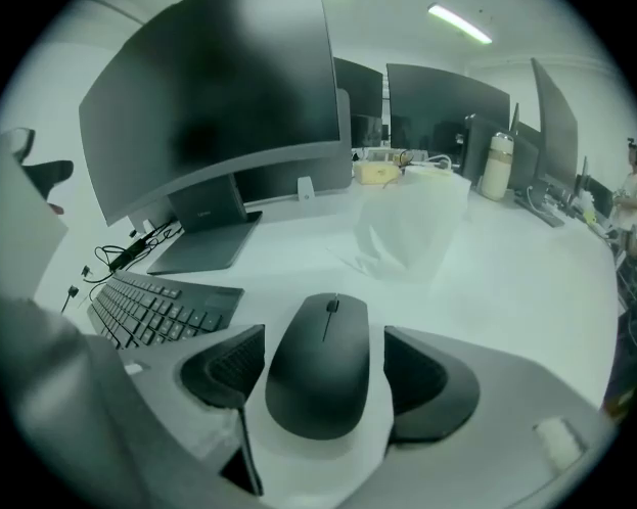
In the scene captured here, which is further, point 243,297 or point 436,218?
point 243,297

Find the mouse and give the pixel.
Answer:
(321, 363)

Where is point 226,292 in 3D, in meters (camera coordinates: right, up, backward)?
(-0.094, -0.039, -0.143)

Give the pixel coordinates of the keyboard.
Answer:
(146, 307)

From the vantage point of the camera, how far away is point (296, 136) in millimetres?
153

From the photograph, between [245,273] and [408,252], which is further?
[245,273]

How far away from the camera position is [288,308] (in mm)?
141

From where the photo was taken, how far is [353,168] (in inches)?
19.58

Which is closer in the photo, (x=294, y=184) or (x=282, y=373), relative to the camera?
(x=282, y=373)

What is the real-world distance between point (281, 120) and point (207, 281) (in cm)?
22.1

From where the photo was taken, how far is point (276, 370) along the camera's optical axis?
0.282ft

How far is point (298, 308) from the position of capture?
0.459 ft

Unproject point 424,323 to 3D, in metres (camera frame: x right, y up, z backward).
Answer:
(0.090, -0.059, -0.110)

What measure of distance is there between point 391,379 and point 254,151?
0.259m

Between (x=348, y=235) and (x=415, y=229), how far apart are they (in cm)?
10.8

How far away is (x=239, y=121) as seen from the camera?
5.34 inches

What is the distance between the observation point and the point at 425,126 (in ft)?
1.372

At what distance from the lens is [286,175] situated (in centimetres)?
35.6

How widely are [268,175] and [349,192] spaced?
0.216m
